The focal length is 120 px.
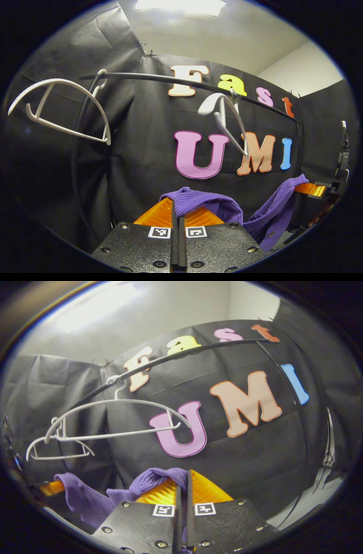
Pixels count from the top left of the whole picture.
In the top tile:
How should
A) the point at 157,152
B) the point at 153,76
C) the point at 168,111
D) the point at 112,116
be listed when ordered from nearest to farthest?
the point at 153,76 → the point at 112,116 → the point at 157,152 → the point at 168,111

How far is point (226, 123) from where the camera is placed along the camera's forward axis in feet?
2.078

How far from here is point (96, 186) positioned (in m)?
0.403

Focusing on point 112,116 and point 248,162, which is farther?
point 248,162

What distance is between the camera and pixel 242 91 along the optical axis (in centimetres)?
73.3

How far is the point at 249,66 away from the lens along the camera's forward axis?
1.614 meters

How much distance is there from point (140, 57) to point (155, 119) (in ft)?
2.008

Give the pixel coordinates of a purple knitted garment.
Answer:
(209, 203)

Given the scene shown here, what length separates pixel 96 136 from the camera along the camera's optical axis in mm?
402

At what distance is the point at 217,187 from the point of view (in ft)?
1.874

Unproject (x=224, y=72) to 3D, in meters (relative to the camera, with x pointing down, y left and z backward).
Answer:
(-0.573, -0.341, -0.785)

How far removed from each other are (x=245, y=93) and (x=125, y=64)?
2.698 feet

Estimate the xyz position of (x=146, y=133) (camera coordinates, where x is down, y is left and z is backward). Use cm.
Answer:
(-1.7, 17.6, -59.1)

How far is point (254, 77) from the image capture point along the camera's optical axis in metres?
0.824

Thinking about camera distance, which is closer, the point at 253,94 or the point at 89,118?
the point at 89,118

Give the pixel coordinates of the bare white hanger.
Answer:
(223, 117)

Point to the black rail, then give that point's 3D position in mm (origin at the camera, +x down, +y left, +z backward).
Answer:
[163, 78], at (-149, 39, -244)

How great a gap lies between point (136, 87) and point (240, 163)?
30.68 inches

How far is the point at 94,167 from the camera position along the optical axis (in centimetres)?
40.5

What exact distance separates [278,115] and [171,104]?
81.7 cm
